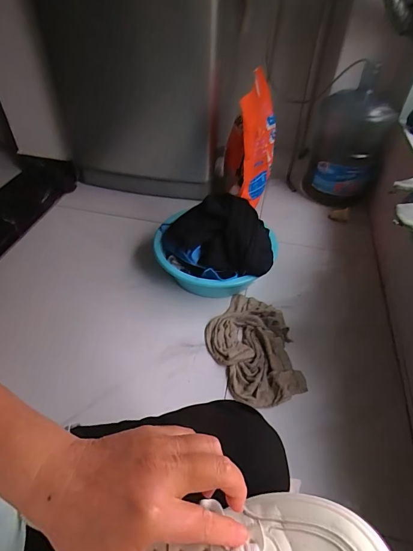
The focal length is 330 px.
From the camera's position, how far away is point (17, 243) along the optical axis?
1097 mm

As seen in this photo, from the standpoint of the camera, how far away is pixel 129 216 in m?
1.24

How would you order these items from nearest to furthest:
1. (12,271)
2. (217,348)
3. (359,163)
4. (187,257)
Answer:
(217,348)
(187,257)
(12,271)
(359,163)

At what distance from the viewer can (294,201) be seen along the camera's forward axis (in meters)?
1.33

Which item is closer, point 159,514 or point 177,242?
point 159,514

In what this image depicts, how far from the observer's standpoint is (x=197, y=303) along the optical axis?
1.00 m

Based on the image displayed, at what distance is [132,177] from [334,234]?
803 mm

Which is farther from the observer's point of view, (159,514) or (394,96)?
(394,96)

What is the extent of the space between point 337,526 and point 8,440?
243 millimetres

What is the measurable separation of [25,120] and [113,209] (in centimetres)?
47.9

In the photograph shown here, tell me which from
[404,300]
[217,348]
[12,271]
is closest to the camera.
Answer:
[404,300]

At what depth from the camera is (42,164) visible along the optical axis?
1.32 metres

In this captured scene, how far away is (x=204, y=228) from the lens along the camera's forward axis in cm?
92.1

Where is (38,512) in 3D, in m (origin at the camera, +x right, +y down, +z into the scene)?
(-0.107, 0.151, 0.213)

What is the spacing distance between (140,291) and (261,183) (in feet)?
2.01

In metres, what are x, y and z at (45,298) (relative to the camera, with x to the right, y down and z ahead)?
(-0.484, 0.068, 1.007)

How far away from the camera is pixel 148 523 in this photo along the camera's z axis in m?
0.20

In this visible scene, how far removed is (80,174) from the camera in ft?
4.44

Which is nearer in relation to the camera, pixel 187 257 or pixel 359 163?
pixel 187 257

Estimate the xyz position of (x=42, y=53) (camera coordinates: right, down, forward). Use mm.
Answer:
(-539, -728, 1097)

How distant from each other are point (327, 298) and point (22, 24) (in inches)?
50.69

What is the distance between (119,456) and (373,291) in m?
0.96

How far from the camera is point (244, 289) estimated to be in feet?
3.29
